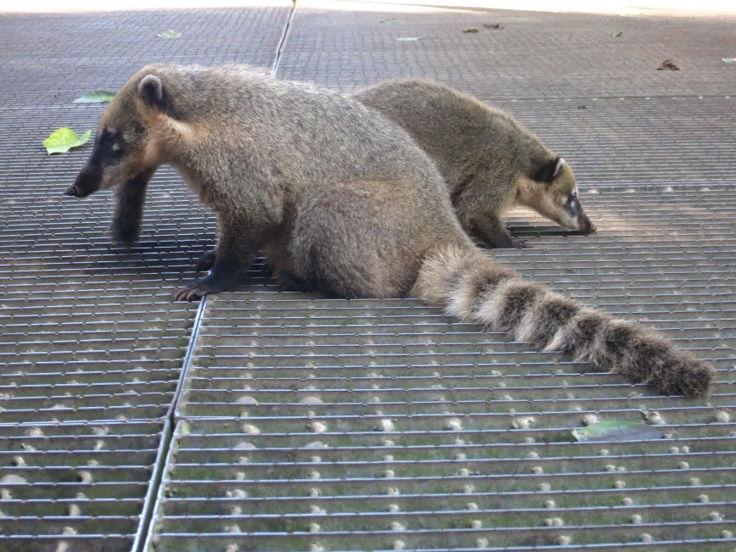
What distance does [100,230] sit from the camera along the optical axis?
3.74 meters

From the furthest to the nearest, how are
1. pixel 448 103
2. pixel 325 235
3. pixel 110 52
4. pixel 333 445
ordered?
pixel 110 52
pixel 448 103
pixel 325 235
pixel 333 445

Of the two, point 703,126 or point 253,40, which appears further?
point 253,40

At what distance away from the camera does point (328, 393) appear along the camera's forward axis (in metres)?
2.47

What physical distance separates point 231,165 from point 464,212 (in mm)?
1223

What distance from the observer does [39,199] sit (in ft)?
13.1

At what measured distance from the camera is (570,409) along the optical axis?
239cm

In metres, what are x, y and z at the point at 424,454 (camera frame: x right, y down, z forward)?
(0.12, 0.38, 2.20)

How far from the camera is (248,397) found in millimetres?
2440

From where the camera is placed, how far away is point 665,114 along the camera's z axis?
5.36 meters

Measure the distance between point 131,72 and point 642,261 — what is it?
3529 millimetres

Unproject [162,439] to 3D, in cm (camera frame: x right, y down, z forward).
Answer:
(-44, 35, 222)

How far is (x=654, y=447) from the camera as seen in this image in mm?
2244

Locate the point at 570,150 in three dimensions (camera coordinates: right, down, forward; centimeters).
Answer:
(96, -60, 486)

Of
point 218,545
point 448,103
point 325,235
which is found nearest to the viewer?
point 218,545

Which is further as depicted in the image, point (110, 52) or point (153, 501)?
point (110, 52)

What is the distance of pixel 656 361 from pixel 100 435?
4.30 feet

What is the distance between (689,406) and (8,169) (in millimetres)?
3054

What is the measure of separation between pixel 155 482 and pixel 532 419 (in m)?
0.86

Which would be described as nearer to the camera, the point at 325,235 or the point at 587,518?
the point at 587,518

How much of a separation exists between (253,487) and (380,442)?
332mm

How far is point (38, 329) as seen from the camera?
2848 millimetres

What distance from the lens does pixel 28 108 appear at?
17.3ft
